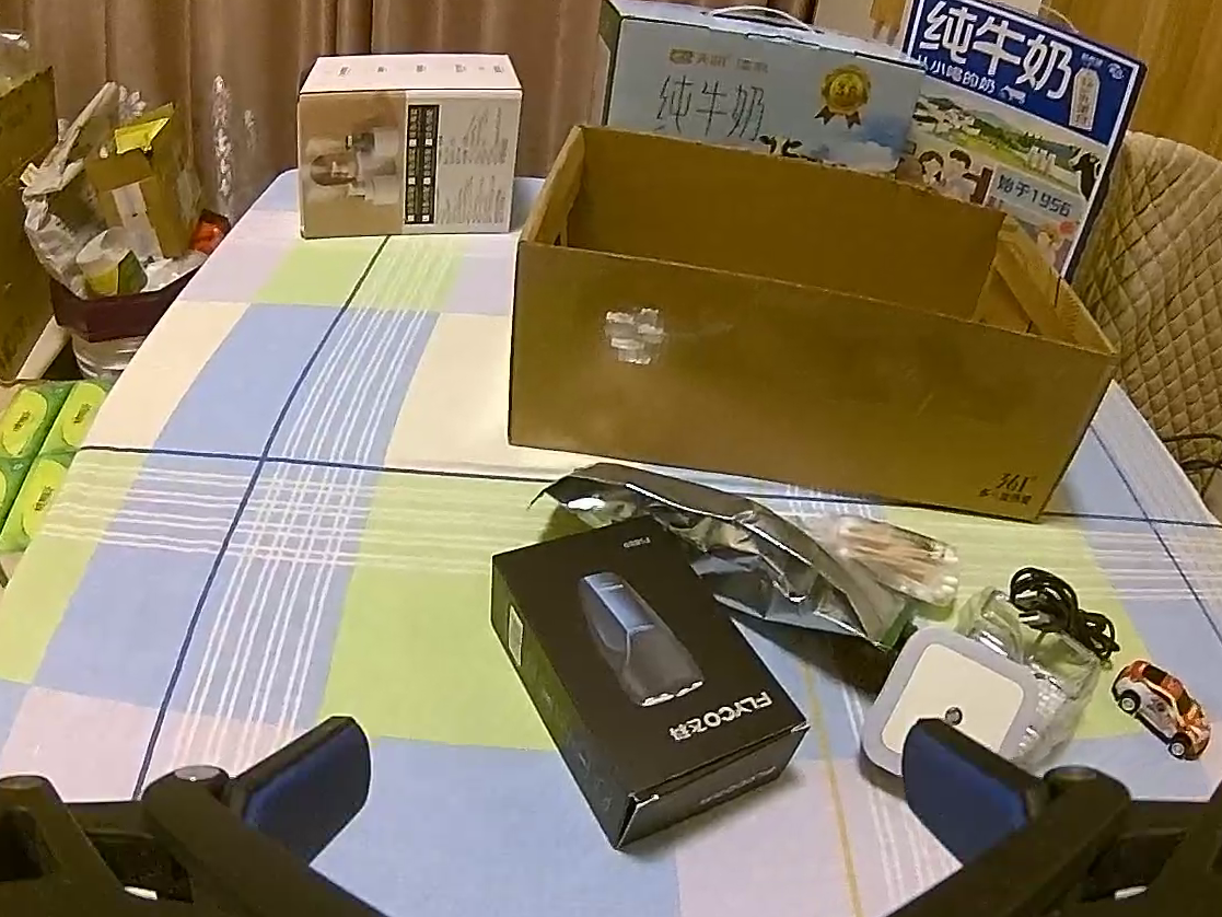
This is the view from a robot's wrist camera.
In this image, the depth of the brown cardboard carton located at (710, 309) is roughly 39.0 centimeters.
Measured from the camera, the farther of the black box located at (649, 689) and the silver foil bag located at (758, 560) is the silver foil bag.
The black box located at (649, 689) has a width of 8.4 centimeters.
